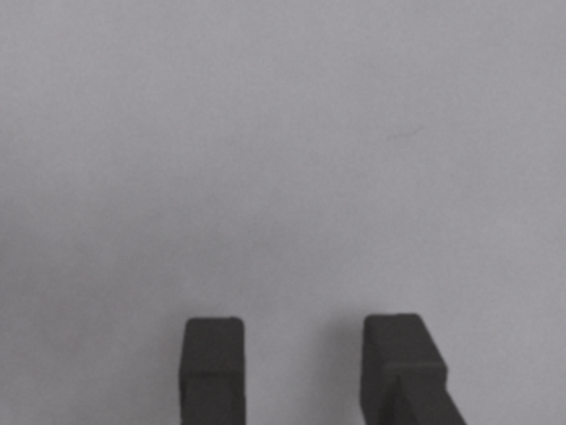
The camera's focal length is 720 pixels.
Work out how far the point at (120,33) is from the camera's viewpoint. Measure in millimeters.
117
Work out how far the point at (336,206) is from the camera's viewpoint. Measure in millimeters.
128
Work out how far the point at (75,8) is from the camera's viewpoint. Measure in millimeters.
116
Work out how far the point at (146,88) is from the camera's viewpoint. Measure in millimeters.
120
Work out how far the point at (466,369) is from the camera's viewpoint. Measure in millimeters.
140
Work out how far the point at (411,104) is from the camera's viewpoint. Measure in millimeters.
124
